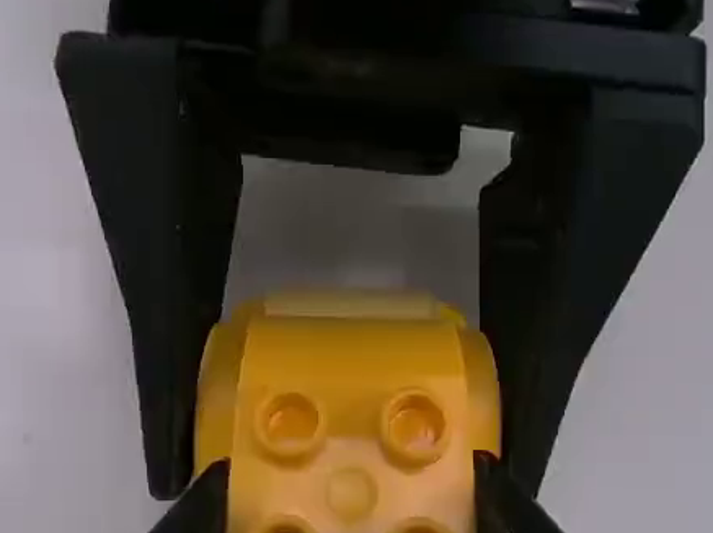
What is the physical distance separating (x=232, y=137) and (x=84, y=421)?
0.07 metres

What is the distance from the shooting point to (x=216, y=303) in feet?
0.40

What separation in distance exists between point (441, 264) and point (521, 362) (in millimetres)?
58

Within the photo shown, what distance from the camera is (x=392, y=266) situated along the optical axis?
0.16 m

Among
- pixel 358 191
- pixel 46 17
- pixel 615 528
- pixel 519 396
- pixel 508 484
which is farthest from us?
pixel 46 17

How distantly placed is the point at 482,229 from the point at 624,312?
46mm

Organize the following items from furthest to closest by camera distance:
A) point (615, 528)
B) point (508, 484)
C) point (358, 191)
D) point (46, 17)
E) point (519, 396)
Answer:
point (46, 17)
point (358, 191)
point (615, 528)
point (519, 396)
point (508, 484)

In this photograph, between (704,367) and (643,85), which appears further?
(704,367)

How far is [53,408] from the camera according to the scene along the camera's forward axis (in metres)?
0.14

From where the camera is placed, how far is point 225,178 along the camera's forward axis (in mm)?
121

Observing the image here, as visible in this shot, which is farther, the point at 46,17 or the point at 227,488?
the point at 46,17

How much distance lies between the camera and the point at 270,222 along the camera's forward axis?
164 mm

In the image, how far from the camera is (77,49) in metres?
0.09

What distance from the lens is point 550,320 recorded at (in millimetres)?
101

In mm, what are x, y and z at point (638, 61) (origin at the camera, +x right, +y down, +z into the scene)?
(40, -29, 91)

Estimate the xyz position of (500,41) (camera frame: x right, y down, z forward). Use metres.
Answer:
(0.020, -0.032, 0.089)

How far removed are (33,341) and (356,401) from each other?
9.4cm

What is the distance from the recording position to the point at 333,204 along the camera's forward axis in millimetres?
168

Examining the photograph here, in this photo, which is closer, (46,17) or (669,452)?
(669,452)

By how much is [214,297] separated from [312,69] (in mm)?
49

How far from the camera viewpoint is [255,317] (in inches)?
3.83

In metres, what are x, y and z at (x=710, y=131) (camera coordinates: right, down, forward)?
(0.106, -0.041, 0.190)
